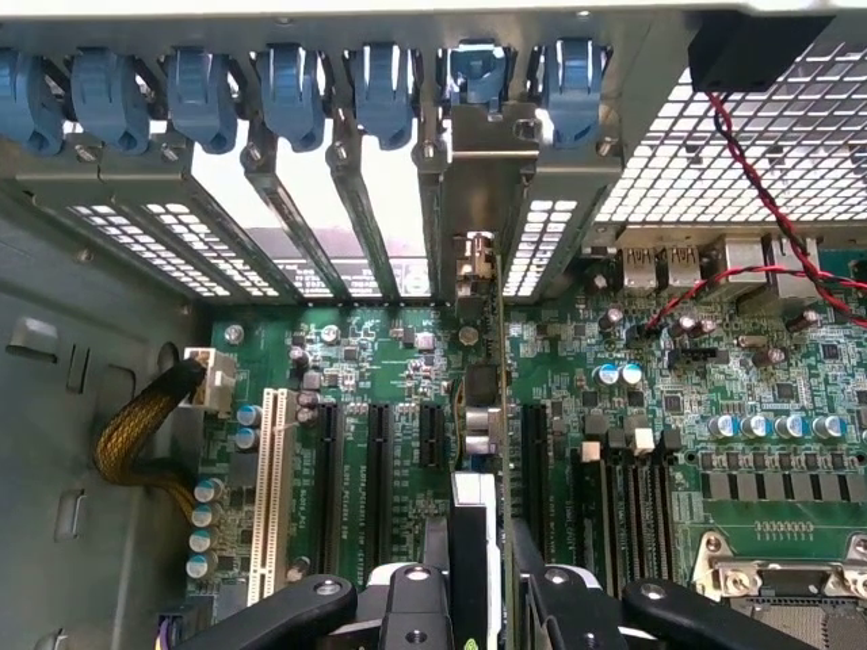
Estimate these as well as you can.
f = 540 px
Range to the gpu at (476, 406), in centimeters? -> 15.1 centimeters
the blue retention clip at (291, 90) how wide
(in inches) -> 0.5 inches
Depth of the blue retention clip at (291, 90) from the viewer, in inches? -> 4.4 inches
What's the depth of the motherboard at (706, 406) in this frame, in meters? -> 0.216 meters
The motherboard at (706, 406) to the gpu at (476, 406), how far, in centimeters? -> 11.8 centimeters
